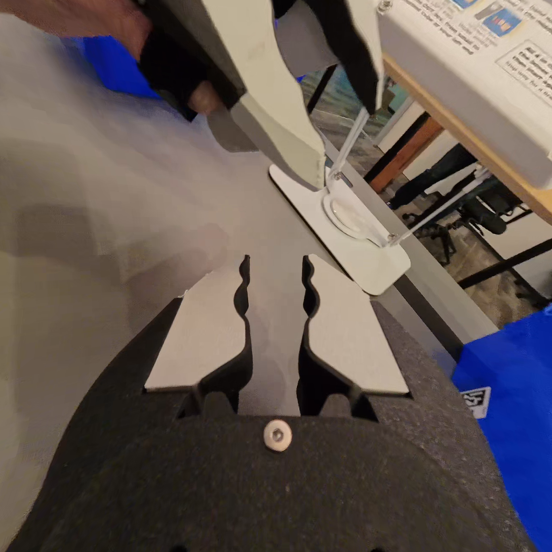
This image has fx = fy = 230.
depth check: the point at (49,309) beyond the point at (495,439)? (Y/N) N
Tell me the distance from the camera to the point at (17,199). Report lengths in millimeters. Answer in a sentence. The point at (17,199) sits about 151 mm away.
Now determine: the point at (134,50) or the point at (141,237), which is farther from the camera? Answer in a sentence. The point at (141,237), it's more distant.
How far do you reckon the point at (49,309) is from the point at (17,199)? Report lengths in millimeters. Tell me briefly. Roughly 83 mm in a straight line.
distance the point at (495,439) and the point at (161,369)
Report lengths in millimeters. Answer in a sentence. It's about 219 mm.
How long would a straight line from the point at (177,367) to the point at (141,237) be? Report lengths in millimeters. Tell me briefly. approx 146 mm
Find the distance between the point at (177,367) and the camera. Report lengths in millimeters. Tell me briefly. Estimated at 67 mm.
